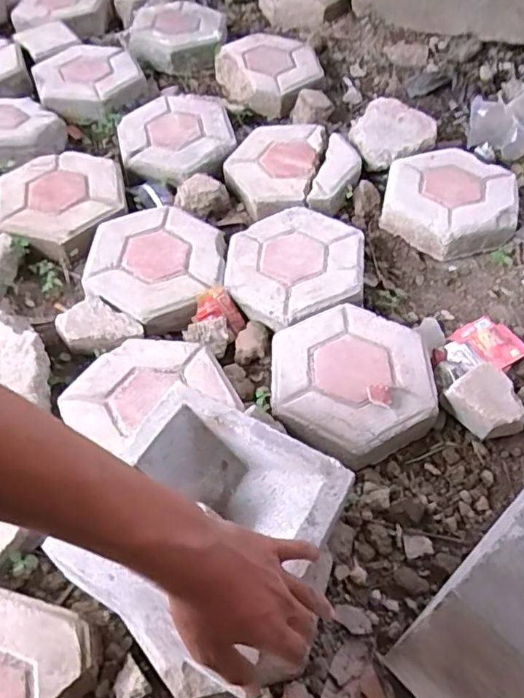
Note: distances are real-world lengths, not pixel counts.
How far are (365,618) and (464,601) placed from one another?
12.18 inches

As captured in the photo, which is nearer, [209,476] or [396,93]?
[209,476]

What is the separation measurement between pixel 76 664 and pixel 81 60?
1.109 meters

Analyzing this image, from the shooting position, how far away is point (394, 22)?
1.251 metres

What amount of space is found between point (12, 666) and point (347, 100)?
108.3cm

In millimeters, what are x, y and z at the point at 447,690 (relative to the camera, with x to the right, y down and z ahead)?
(146, 268, 441)

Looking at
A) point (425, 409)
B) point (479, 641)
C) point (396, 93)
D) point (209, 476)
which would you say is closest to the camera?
point (479, 641)

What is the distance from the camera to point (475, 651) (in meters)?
0.347

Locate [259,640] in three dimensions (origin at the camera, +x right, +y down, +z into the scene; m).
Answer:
(-0.001, 0.200, 0.385)

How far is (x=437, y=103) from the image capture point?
3.699 feet

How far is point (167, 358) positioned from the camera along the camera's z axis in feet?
2.364

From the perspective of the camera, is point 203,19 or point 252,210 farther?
point 203,19

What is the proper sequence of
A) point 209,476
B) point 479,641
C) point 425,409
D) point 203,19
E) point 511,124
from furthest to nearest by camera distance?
1. point 203,19
2. point 511,124
3. point 425,409
4. point 209,476
5. point 479,641

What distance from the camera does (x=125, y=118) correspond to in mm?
1028

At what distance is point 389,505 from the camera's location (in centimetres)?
64.1

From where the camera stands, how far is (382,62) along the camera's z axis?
120.6 cm

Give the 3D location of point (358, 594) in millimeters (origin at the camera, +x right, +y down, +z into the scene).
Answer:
(102, 259, 592)

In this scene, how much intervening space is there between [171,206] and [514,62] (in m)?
0.817

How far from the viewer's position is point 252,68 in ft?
3.692

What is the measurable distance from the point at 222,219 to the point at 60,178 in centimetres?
27.1

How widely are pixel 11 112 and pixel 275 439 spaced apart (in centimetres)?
82.7

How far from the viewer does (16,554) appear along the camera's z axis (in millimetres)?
592

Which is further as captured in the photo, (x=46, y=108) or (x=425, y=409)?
(x=46, y=108)
